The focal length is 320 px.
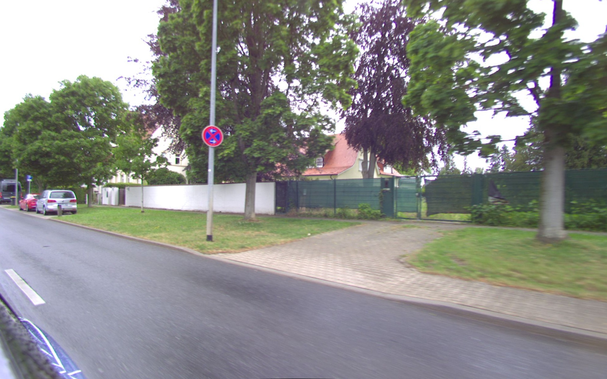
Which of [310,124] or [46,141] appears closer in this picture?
[310,124]

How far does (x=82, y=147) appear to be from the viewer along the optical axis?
948 inches

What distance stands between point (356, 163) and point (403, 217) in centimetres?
2153

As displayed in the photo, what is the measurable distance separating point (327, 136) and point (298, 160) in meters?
1.30

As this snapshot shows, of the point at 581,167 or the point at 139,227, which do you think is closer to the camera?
the point at 139,227

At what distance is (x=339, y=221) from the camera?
13449 millimetres

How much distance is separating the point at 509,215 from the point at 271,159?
838 centimetres

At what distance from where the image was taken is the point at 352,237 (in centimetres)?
936

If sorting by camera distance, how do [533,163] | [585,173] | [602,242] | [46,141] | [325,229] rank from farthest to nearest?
[533,163], [585,173], [46,141], [325,229], [602,242]

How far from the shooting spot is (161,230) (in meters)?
11.8

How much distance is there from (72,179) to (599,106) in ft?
103

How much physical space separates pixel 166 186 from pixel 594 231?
32627 millimetres

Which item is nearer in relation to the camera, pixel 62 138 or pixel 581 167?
pixel 62 138

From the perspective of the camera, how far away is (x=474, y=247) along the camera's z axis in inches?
275

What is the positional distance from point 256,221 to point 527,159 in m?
40.2

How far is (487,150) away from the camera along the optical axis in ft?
22.6

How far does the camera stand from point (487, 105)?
6242 mm

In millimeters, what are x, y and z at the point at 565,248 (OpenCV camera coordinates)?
(5272, 1156, 6234)

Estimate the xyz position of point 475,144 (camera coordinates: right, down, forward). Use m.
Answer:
(3.90, -0.94, 6.97)

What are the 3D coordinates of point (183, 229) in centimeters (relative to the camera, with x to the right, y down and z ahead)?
(-450, 154, 1233)

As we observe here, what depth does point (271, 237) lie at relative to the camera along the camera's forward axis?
33.2 ft

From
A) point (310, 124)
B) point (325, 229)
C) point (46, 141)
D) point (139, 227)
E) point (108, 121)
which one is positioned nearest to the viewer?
point (310, 124)

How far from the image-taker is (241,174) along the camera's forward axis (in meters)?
11.4
